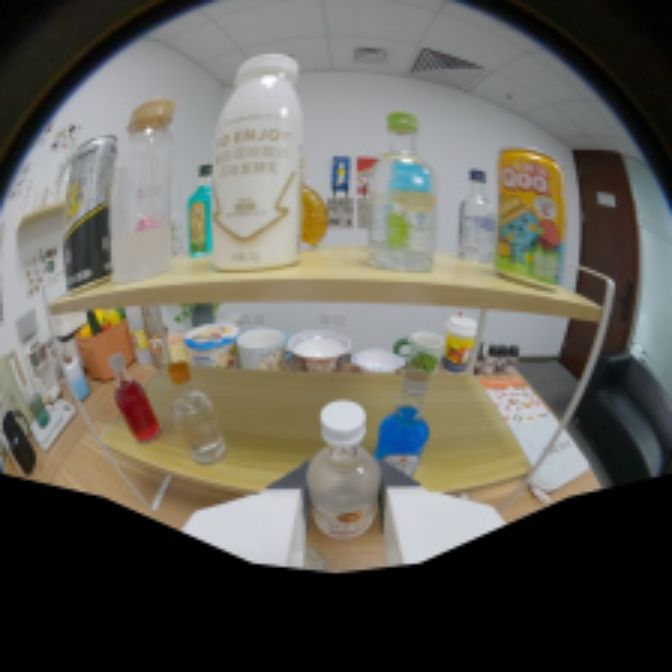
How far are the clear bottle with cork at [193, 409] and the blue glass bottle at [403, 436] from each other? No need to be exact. Around 163 mm
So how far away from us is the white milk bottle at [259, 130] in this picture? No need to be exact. Around 96 mm
